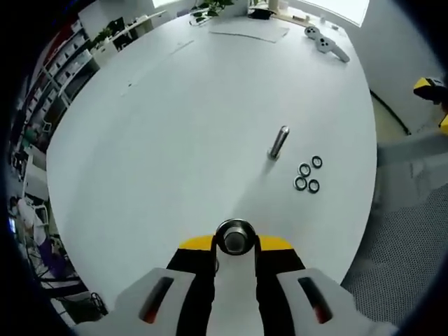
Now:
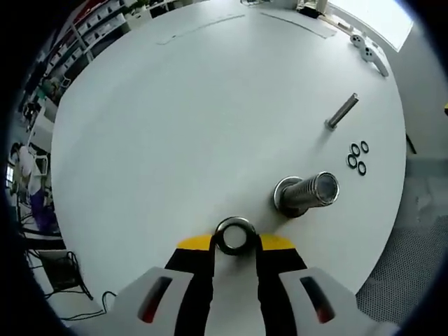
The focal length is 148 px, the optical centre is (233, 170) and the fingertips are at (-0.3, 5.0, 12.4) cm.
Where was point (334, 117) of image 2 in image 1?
[274, 150]
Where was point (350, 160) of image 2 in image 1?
[298, 183]
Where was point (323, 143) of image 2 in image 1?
[267, 175]
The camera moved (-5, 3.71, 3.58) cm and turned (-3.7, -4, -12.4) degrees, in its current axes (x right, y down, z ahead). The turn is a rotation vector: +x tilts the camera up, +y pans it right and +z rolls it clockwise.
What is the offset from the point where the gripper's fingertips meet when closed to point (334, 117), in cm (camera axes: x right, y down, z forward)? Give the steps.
In image 1: (274, 150)
Lens distortion: too large to triangulate
Estimated depth ≈ 13.1 cm
Right of the camera ≈ 11.5 cm
Down from the camera ≈ -5.9 cm
From the fingertips = (right, down, depth) − fingertips = (11.5, -5.9, 13.1) − (-0.3, 5.0, 12.4) = (11.8, -10.9, 0.7) cm
Between the fingers? no
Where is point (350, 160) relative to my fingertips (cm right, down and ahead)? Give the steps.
In image 1: (298, 183)
Lens distortion: too large to triangulate
Estimated depth ≈ 14.3 cm
Right of the camera ≈ 14.7 cm
Down from the camera ≈ -1.2 cm
From the fingertips = (right, down, depth) − fingertips = (14.7, -1.2, 14.3) − (-0.3, 5.0, 12.4) = (15.0, -6.2, 1.9) cm
Between the fingers? no
